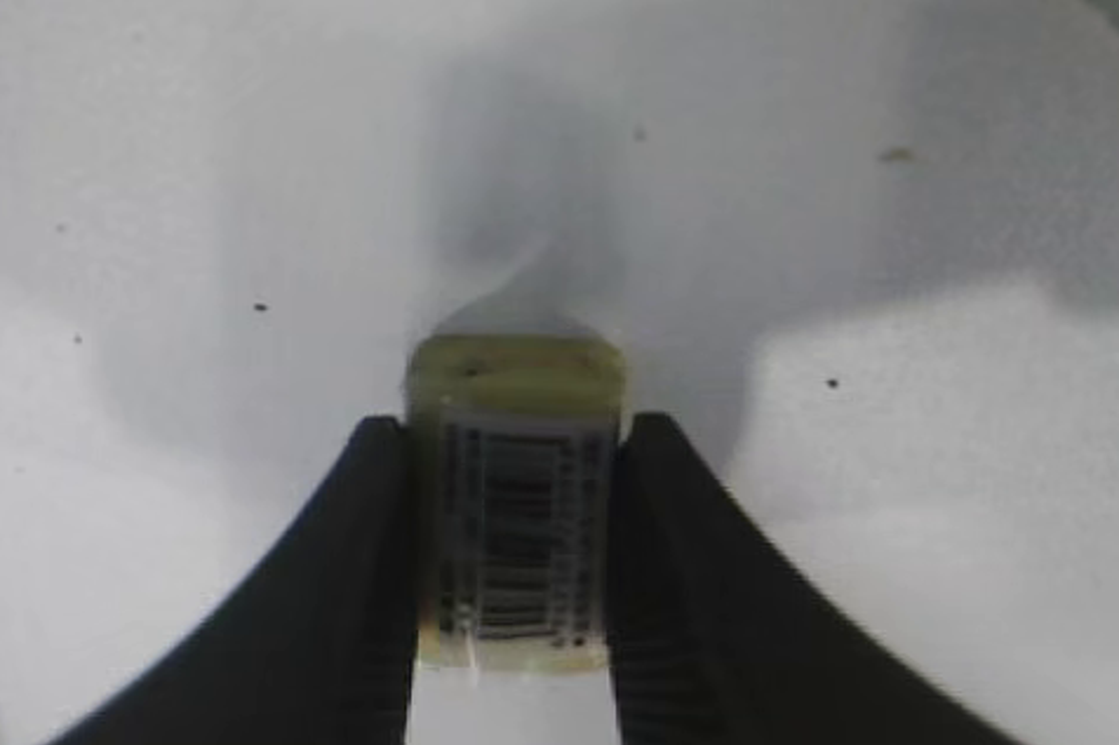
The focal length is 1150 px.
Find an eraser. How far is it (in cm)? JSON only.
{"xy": [516, 501], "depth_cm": 11.0}
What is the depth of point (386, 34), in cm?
11.0
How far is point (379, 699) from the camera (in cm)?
8.8
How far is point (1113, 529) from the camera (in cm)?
11.9
